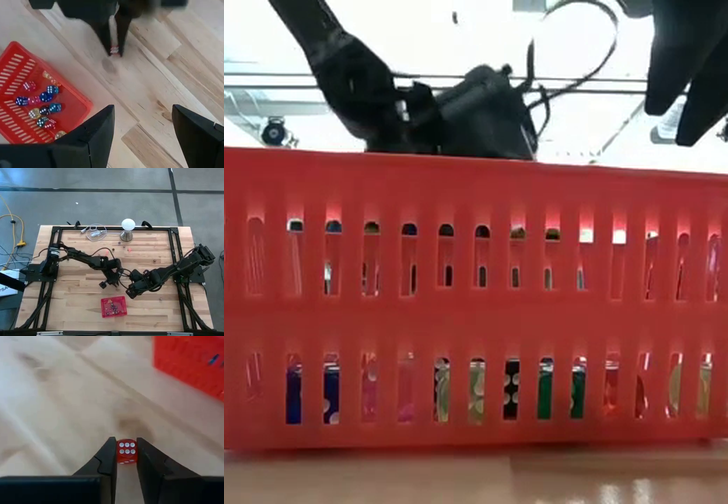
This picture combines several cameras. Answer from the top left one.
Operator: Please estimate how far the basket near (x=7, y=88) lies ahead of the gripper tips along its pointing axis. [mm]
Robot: roughly 136 millimeters
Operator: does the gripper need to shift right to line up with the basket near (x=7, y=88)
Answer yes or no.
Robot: no
